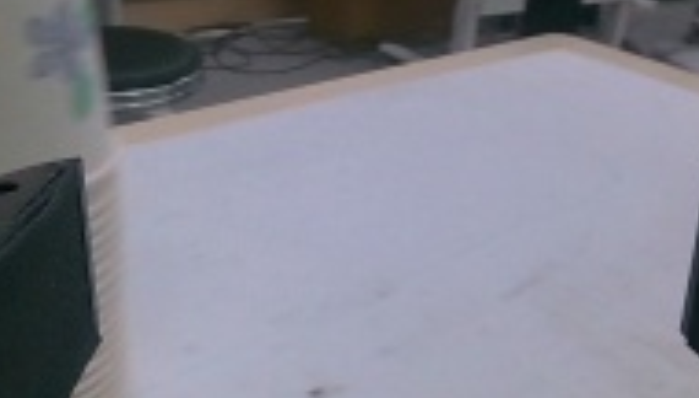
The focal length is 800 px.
Is the gap between the camera and point x=134, y=197 smaller than 20 centimetres?
No.
Quick one: depth of point x=42, y=186? A rough figure will do.
Approximately 9 centimetres.
Estimate how far from the lens point x=307, y=329 is. A rough figure will do.
Approximately 34 centimetres.
Is point x=520, y=138 further away from the camera than point x=362, y=333?
Yes.
How far away from the viewer does point x=395, y=5 sit? A rough figure will do.
Approximately 282 centimetres.
What's the distance between point x=395, y=5 and point x=487, y=329? A rough figure will do.
Approximately 257 centimetres.
